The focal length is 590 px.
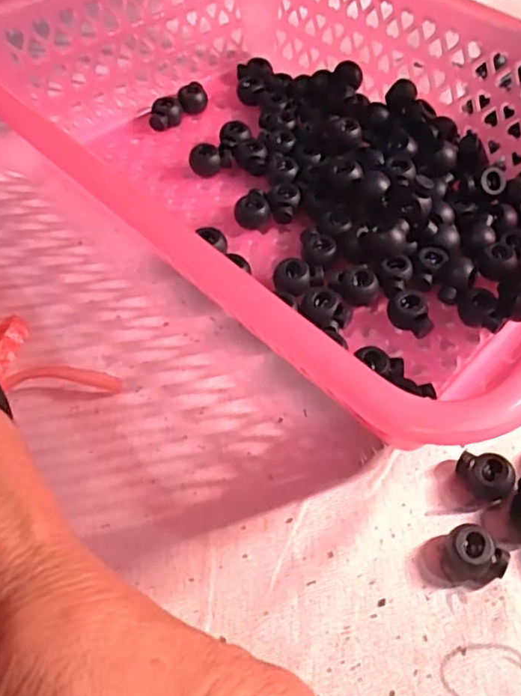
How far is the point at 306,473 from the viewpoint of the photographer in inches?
9.40

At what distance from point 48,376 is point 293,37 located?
0.859 feet

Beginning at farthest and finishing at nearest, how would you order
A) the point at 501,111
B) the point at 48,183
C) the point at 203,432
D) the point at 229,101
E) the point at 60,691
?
1. the point at 229,101
2. the point at 48,183
3. the point at 501,111
4. the point at 203,432
5. the point at 60,691

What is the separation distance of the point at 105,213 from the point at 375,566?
21.5 cm

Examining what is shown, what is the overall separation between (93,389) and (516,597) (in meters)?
0.184

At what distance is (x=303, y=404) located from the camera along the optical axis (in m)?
0.254

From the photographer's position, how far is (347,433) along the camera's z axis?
0.805 feet

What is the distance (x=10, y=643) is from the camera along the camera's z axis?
14.0cm

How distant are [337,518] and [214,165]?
0.642ft

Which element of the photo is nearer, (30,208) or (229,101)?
(30,208)

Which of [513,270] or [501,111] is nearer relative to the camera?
[513,270]

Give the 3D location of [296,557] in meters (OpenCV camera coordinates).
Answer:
(0.014, 0.077, 0.221)

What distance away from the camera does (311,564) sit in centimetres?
21.9

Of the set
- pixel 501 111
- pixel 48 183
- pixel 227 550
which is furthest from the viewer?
pixel 48 183

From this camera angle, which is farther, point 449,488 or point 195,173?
point 195,173

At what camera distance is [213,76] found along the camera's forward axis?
0.376 meters

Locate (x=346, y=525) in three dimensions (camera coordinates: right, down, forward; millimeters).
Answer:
(34, 68, 227)

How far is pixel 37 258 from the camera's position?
0.301m

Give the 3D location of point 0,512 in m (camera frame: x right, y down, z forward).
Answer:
(-0.067, 0.043, 0.167)

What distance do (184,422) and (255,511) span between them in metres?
0.048

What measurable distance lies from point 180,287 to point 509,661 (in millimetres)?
206

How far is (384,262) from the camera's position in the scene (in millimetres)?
269

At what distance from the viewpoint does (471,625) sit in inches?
8.05
